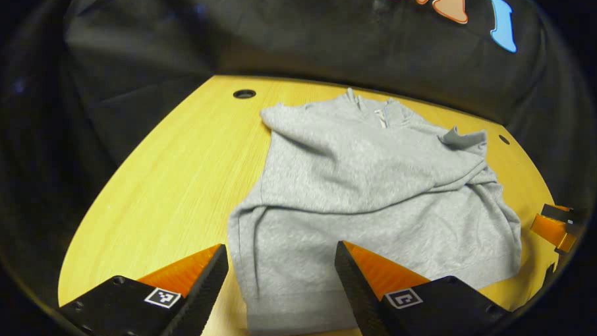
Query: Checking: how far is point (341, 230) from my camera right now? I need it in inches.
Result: 8 inches
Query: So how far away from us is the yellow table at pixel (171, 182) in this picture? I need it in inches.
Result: 10 inches
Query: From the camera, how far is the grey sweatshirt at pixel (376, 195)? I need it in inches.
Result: 9 inches
